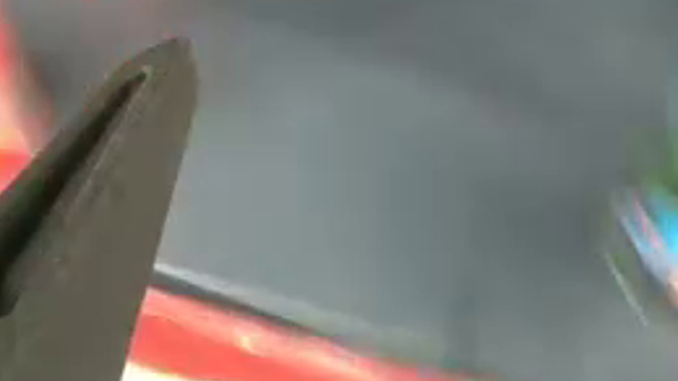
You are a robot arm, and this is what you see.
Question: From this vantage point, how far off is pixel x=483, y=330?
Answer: 13.6in

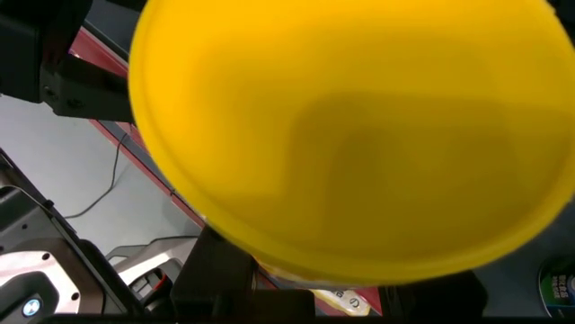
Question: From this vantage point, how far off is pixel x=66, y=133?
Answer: 52.9in

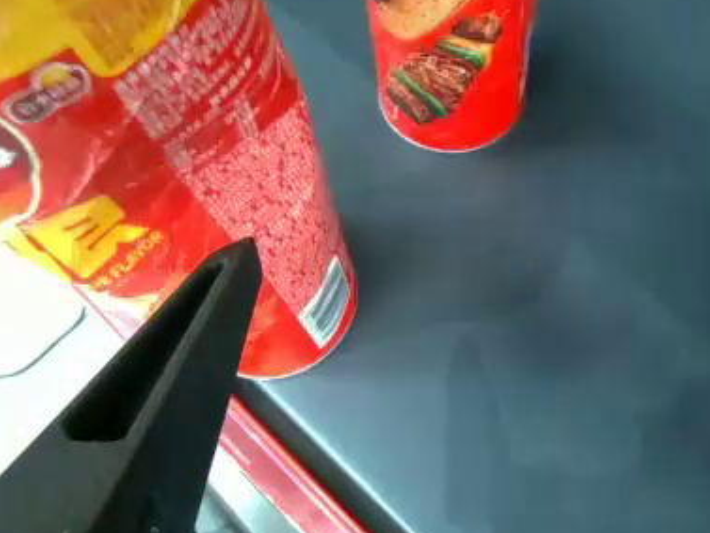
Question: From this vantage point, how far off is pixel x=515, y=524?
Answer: 8.2in

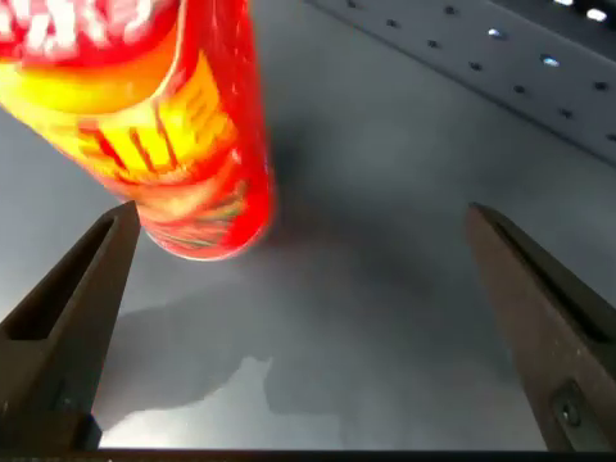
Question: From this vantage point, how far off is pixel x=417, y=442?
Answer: 7.5in

